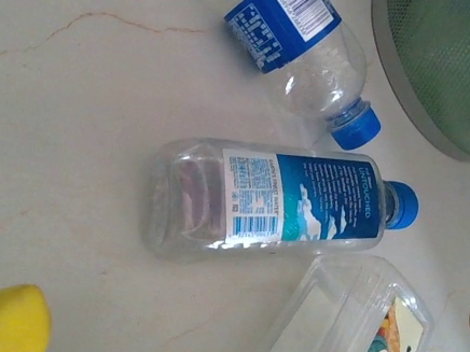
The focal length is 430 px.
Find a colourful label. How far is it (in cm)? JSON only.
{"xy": [280, 197], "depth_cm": 19.0}
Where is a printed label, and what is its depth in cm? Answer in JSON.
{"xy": [286, 18], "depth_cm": 22.7}
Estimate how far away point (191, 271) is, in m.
0.212
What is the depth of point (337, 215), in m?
0.206
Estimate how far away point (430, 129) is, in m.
0.356
